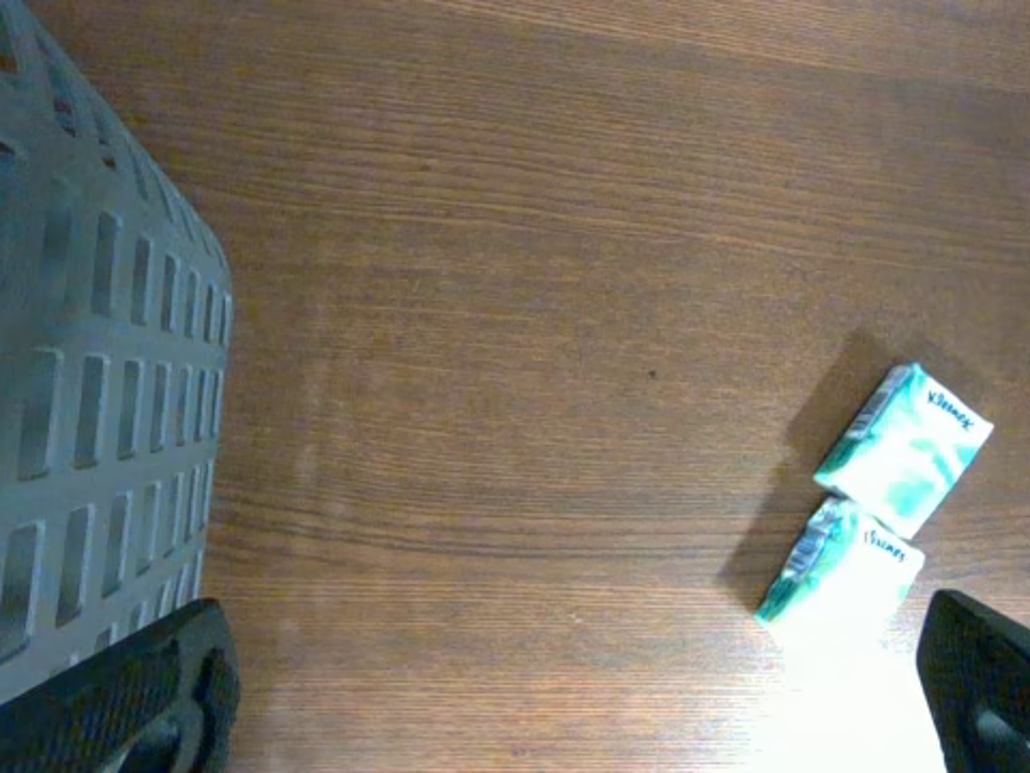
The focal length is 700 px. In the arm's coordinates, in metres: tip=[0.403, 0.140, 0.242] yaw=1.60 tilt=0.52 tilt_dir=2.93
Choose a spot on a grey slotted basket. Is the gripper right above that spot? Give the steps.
Grey slotted basket: at (61, 280)
Where the gripper would land: (511, 480)
Offset right in the image ≈ -0.103 m
Offset up in the image ≈ 0.059 m
Image right, in the arm's axes = (cos(yaw), sin(yaw)) = (cos(1.60), sin(1.60)) = (-0.029, 1.000)
Image up, in the arm's axes = (-sin(yaw), cos(yaw)) = (-1.000, -0.029)
Move = offset right * image right + offset up * image up = -0.103 * (-0.029, 1.000) + 0.059 * (-1.000, -0.029) = (-0.056, -0.105) m
Goal = tip + move = (0.403, 0.140) + (-0.056, -0.105) = (0.347, 0.035) m
Length of the move = sqrt((-0.056)^2 + (-0.105)^2) = 0.119 m
Lined up (within 0.02 m)? 0.119 >= 0.02, so no
